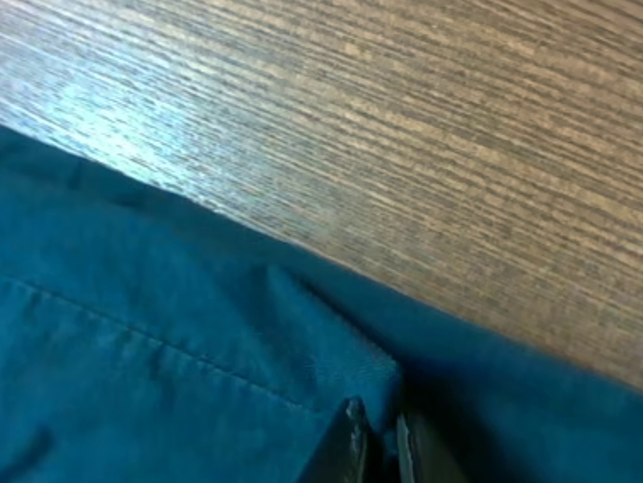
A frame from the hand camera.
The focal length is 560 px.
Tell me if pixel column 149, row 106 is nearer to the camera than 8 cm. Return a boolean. False
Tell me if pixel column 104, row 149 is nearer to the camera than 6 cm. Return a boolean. False
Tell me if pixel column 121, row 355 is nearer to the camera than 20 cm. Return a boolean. True
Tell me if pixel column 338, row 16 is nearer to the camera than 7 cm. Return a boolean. False
